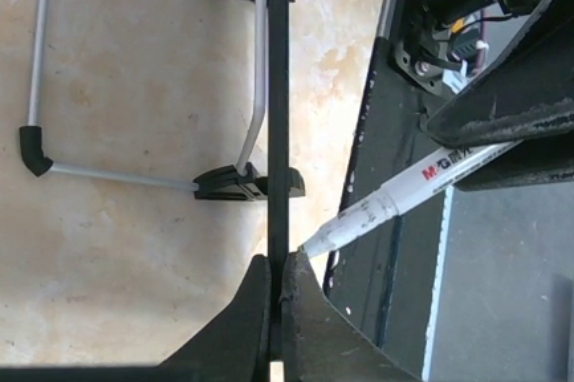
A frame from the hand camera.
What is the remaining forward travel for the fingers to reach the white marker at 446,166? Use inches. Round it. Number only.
1
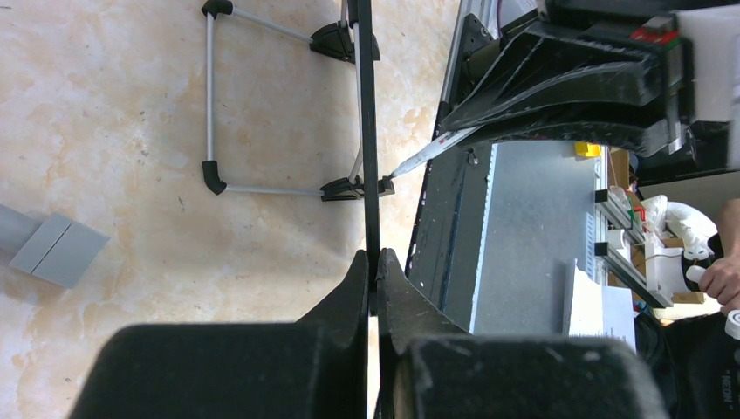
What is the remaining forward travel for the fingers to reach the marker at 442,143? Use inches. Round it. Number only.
5
